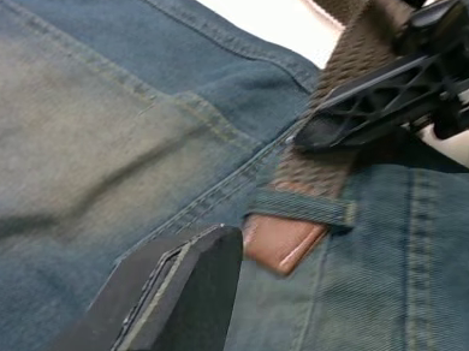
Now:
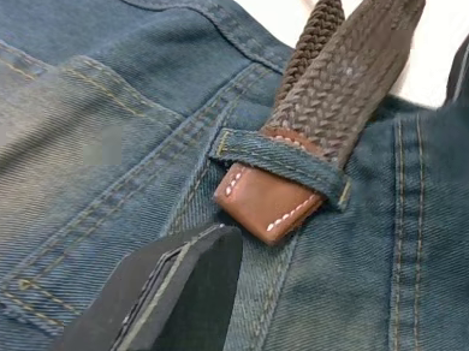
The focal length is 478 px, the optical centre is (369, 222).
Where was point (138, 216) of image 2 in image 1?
[224, 218]
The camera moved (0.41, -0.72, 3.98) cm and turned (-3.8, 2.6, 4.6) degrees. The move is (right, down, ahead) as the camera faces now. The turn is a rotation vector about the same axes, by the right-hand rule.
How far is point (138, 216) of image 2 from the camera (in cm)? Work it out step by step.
Same point in image 1: (224, 218)
Lens distortion: small
Corrected for the turn = (224, 218) rotated by (3.8, -2.6, -4.6) degrees = (199, 199)
Disparity in x = 199 - 138 = 61 px
Pixels from centre = 199 - 369 = -170 px
Depth = (focal length * move right - pixels from centre * move ahead) / disparity = (478 * 0.41 - (-170) * 3.98) / 61 = (195.98 - (-676.6)) / 61 = 872.58 / 61 = 14.3 cm
